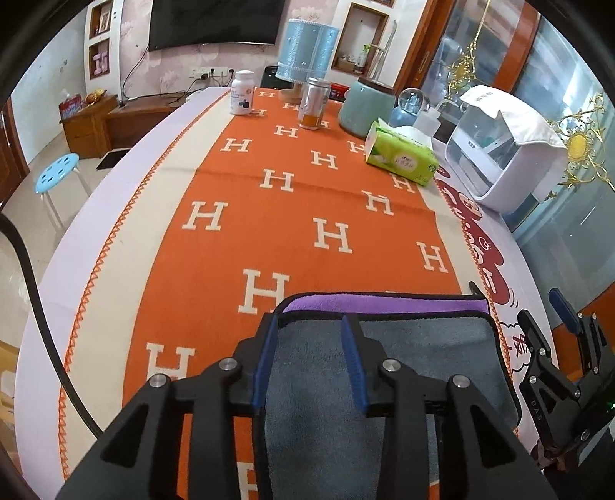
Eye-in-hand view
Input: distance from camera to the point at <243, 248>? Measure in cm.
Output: The depth is 23.8cm.
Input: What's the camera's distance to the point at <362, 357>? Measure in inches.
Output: 3.3in, roughly.
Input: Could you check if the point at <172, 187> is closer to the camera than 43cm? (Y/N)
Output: Y
